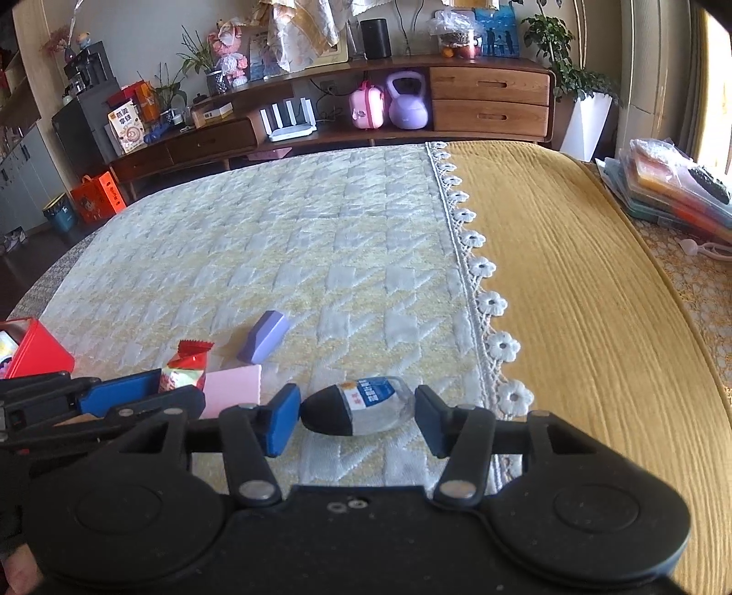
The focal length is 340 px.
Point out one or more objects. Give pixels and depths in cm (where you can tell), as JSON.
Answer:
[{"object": "small bottle", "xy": [362, 406], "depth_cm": 13.4}, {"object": "red box", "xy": [39, 355]}, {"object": "purple block", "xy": [264, 337], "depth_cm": 20.2}]

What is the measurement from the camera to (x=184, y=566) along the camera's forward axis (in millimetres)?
35

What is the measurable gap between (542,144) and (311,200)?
1.407 m

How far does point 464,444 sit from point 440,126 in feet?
4.822

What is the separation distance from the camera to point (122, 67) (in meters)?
1.397

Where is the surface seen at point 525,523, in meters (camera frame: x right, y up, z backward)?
(0.028, -0.035, -0.044)

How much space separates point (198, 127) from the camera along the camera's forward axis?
1.421 m

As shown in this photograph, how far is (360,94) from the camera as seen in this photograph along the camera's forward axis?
1251 millimetres

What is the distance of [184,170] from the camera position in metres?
1.852

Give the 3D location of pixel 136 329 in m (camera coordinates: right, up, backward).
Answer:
(-0.196, -0.015, -0.254)

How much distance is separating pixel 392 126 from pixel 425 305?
1407 mm

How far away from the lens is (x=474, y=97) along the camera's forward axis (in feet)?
3.681

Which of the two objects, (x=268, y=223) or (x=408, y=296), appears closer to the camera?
(x=408, y=296)

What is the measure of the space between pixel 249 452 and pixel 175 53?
2.292m

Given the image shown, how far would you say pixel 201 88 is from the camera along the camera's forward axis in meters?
1.530

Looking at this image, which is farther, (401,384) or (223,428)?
(401,384)

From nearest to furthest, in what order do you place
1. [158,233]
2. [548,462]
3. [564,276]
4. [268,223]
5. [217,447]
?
[548,462]
[217,447]
[564,276]
[268,223]
[158,233]

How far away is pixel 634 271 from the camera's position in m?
0.210
